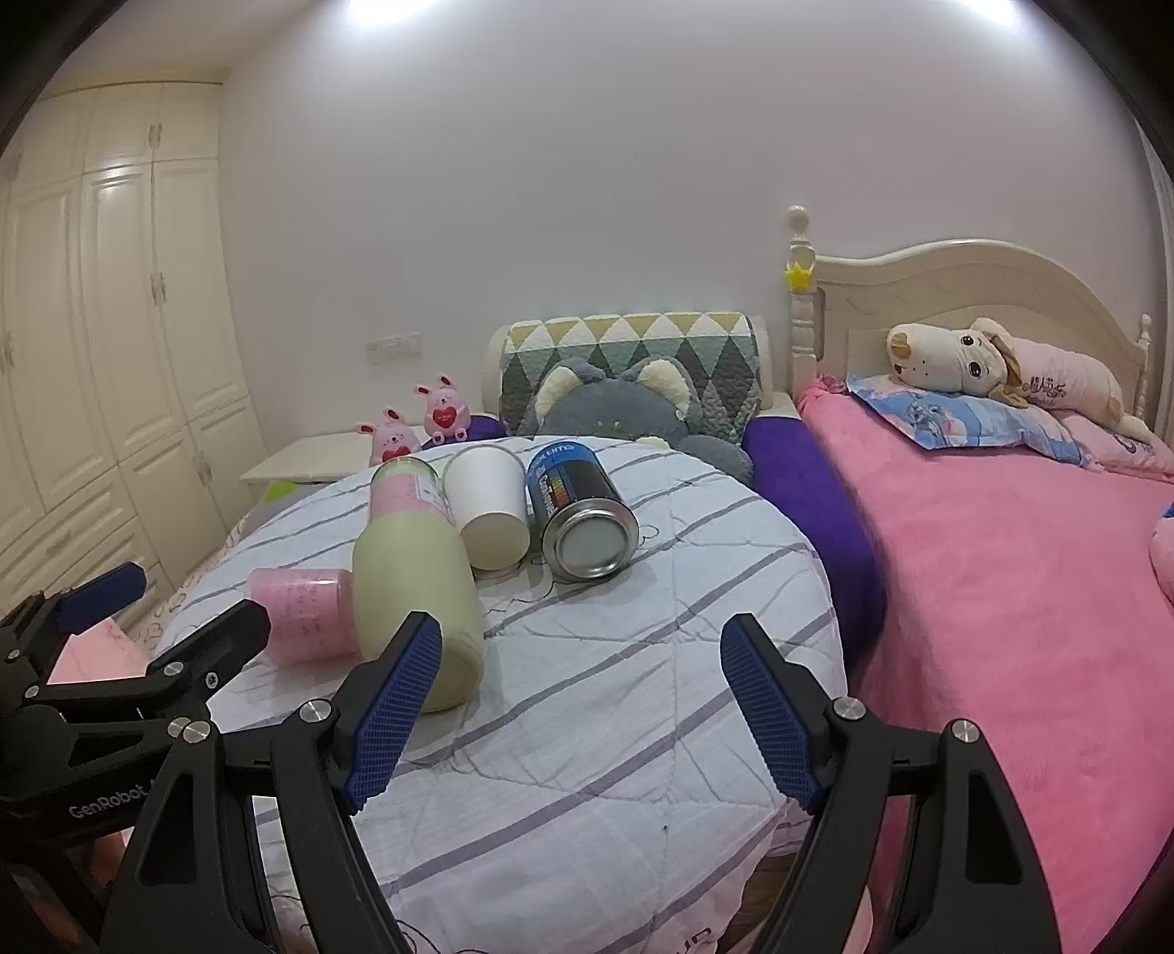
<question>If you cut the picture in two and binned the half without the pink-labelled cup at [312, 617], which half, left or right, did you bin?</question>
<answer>right</answer>
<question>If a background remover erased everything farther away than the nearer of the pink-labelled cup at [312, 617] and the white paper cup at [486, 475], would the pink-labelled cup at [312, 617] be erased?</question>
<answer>no</answer>
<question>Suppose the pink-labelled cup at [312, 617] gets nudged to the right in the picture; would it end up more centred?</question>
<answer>yes</answer>
